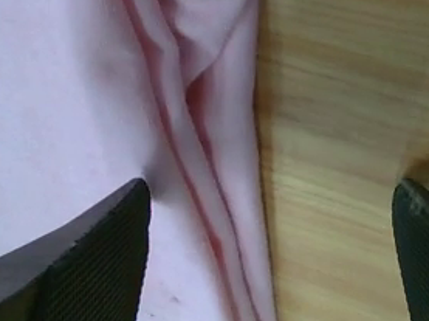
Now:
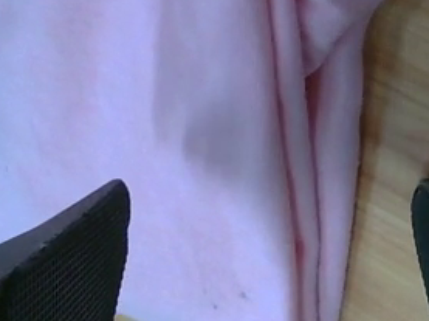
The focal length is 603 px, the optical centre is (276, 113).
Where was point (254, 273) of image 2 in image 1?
[178, 270]
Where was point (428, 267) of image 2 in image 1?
on the gripper
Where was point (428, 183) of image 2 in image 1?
on the gripper
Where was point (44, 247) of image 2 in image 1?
on the gripper
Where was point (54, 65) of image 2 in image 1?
out of view
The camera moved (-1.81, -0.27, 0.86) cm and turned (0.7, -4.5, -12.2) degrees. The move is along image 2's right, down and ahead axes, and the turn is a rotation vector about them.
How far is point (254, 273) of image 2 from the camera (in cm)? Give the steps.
In image 1: (178, 270)
Lens distortion: small
With the camera's turn undone = (178, 270) rotated by (-0.7, 4.5, 12.2) degrees = (194, 257)
Parallax in x = 194 − 254 = -60 px
Pixels from centre = 194 − 276 = -82 px
Depth = (focal length × move right − pixels from centre × move ahead) / parallax = (603 × (-1.81) − (-82) × 0.86) / (-60) = (-1091.43 − (-70.52)) / (-60) = -1020.91 / (-60) = 17.0 cm
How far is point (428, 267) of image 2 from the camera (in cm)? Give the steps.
In image 1: it moves with the camera, so can't triangulate
Depth ≈ 13.9 cm
